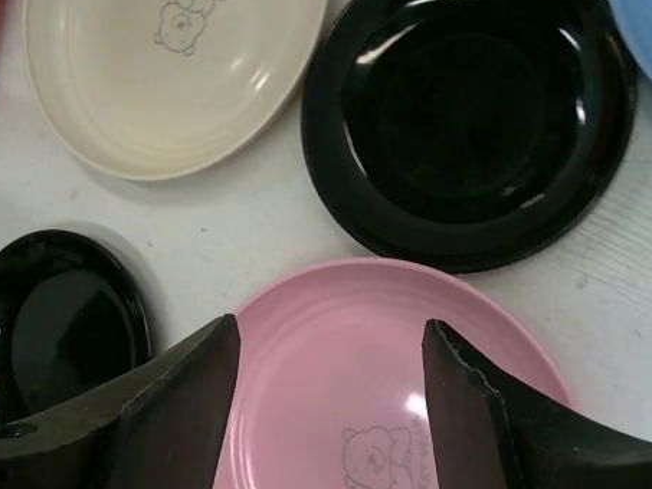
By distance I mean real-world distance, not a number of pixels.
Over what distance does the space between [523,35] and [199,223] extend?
0.193 metres

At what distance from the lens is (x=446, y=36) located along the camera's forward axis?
10.47 inches

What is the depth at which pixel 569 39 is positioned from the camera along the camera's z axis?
240 millimetres

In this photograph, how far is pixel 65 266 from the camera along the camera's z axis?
347mm

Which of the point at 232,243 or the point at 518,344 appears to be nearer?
the point at 518,344

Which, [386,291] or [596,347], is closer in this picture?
[596,347]

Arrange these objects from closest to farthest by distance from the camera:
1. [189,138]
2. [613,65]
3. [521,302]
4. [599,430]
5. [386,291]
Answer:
[599,430]
[613,65]
[521,302]
[386,291]
[189,138]

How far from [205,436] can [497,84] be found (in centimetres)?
20.8

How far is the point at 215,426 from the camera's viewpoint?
124 mm

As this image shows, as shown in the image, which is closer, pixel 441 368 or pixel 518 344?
pixel 441 368

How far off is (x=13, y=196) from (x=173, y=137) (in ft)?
0.428

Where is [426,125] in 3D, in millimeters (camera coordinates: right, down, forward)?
(48, -56, 268)

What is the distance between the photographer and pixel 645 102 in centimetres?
23.8

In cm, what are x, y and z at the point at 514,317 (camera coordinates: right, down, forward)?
(8.7, 3.3, 25.3)

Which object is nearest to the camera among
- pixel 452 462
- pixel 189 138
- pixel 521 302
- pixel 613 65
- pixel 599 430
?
pixel 599 430

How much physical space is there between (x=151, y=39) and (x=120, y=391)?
298mm

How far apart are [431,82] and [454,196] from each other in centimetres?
5.6

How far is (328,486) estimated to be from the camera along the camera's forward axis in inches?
11.13

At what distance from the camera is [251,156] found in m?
0.313

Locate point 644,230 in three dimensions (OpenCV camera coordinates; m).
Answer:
(0.137, -0.006, 0.235)

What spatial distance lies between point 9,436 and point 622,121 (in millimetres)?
235

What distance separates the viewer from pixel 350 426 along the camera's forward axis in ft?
0.920

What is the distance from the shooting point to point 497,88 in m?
0.257
